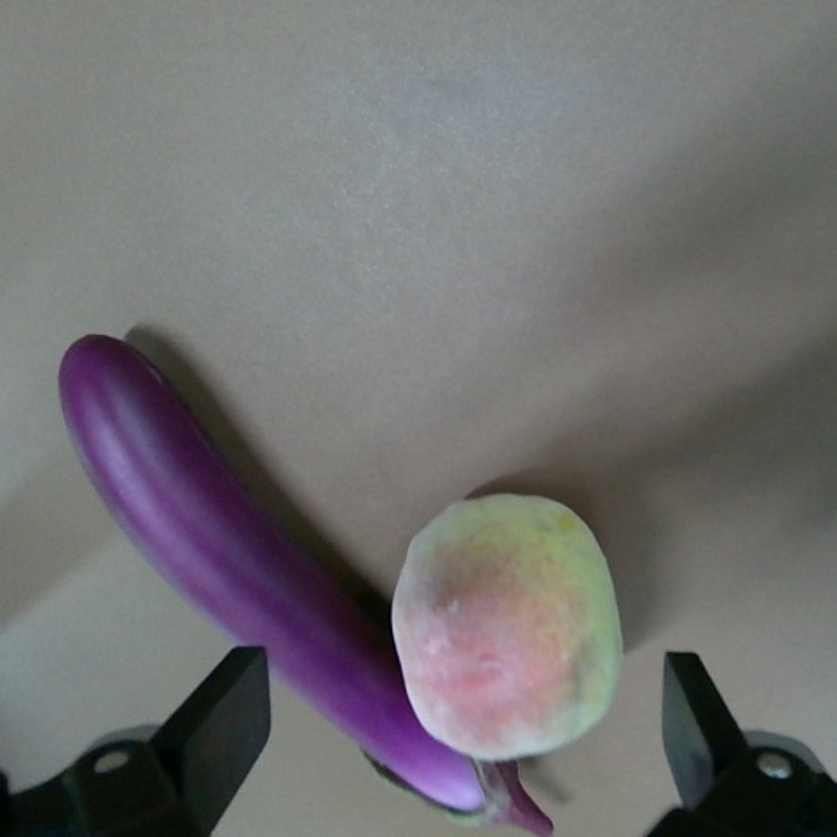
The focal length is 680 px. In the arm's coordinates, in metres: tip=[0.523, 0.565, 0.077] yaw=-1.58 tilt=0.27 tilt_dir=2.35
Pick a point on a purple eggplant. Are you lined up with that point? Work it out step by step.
Purple eggplant: pixel (199, 504)
Going straight down, the gripper lands at: (473, 659)
Gap right in the image ~ -0.097 m
Gap up in the image ~ 0.018 m
Image right, in the arm's axes = (cos(yaw), sin(yaw)) = (cos(-1.58), sin(-1.58)) = (-0.009, -1.000)
Image up, in the arm's axes = (-sin(yaw), cos(yaw)) = (1.000, -0.009)
Move = gap right * image right + gap up * image up = -0.097 * (-0.009, -1.000) + 0.018 * (1.000, -0.009) = (0.019, 0.097) m
New position = tip + move = (0.523, 0.565) + (0.019, 0.097) = (0.542, 0.662) m
Distance to move = sqrt(0.019**2 + 0.097**2) = 0.099 m
Lined up (within 0.02 m)? 0.099 >= 0.02, so no
